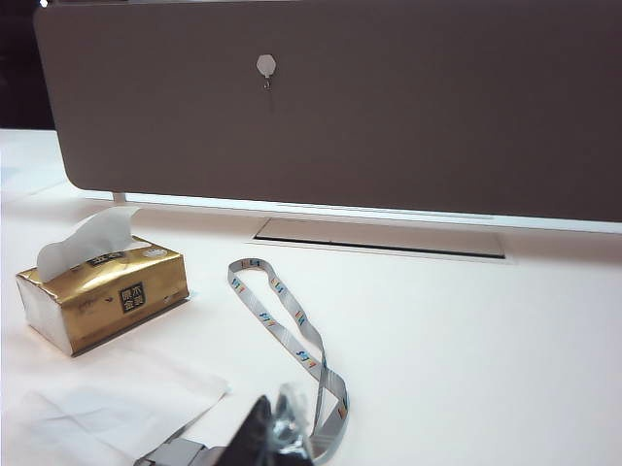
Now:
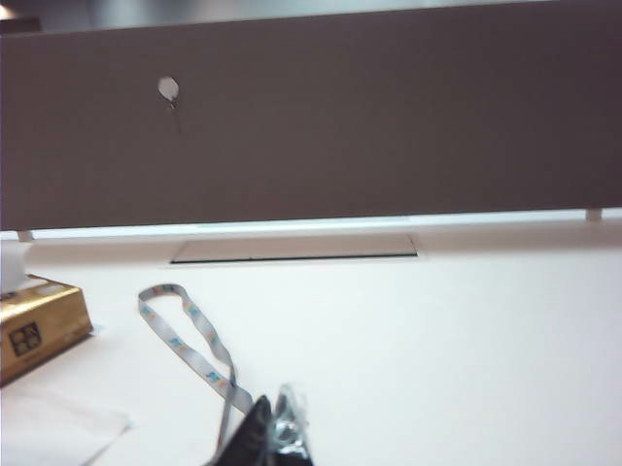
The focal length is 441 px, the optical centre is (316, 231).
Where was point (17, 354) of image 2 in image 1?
[124, 311]
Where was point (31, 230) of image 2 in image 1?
[125, 192]
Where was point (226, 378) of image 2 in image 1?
[317, 359]
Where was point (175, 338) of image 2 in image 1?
[264, 312]
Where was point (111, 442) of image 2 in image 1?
[212, 405]
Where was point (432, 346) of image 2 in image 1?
[527, 356]
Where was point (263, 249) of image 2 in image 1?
[344, 234]
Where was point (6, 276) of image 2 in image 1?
[117, 236]
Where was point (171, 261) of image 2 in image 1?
[254, 236]
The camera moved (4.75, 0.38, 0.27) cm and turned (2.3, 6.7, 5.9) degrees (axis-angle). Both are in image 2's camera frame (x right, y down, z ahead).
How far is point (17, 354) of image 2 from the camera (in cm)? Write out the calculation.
Match in image 1: (124, 311)
Lens distortion: small
With the camera's turn undone = (124, 311) rotated by (-2.3, -6.7, -5.9) degrees = (68, 358)
Disparity in x = 68 − 17 = 51 px
Pixels from centre = 68 − 316 = -248 px
Depth = (focal length × move right − pixels from centre × move ahead) ÷ disparity = (441 × 4.75 − (-248) × 0.27) ÷ 51 = (2094.75 − (-66.96)) ÷ 51 = 2161.71 ÷ 51 = 42.4 cm
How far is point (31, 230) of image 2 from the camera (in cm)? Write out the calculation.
Match in image 1: (125, 192)
Lens distortion: small
With the camera's turn undone = (125, 192) rotated by (-2.3, -6.7, -5.9) degrees = (58, 232)
Disparity in x = 58 − 31 = 27 px
Pixels from centre = 58 − 316 = -258 px
Depth = (focal length × move right − pixels from centre × move ahead) ÷ disparity = (441 × 4.75 − (-258) × 0.27) ÷ 27 = (2094.75 − (-69.66)) ÷ 27 = 2164.41 ÷ 27 = 80.2 cm
